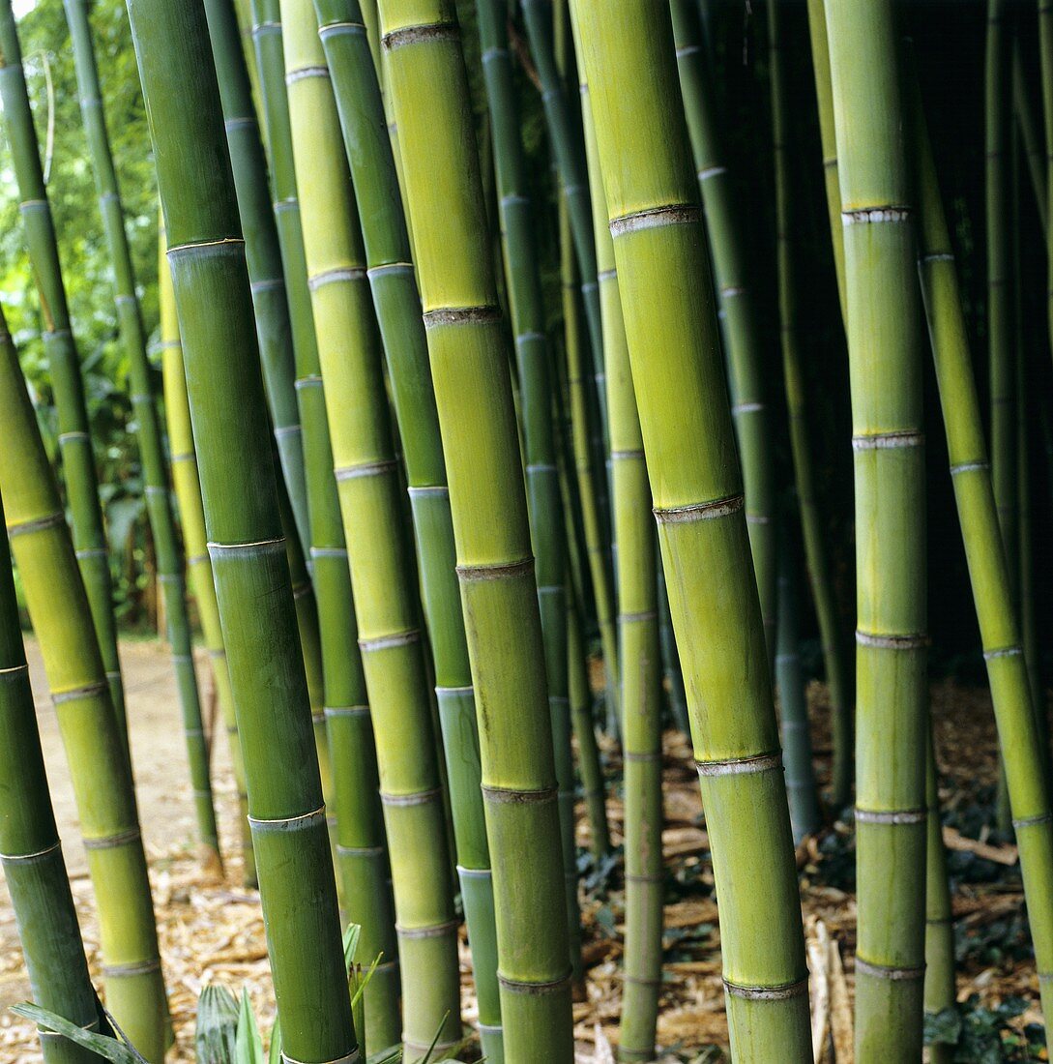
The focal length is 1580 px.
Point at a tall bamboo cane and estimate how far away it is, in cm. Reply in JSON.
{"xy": [886, 529], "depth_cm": 187.4}
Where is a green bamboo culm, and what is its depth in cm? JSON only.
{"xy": [699, 521], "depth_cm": 153.8}
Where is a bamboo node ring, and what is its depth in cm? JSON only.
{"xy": [699, 511], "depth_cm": 153.6}
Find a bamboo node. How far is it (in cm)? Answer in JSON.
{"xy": [656, 219], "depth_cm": 151.1}
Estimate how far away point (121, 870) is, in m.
2.171
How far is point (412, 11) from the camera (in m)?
1.585
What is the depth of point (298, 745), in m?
1.621
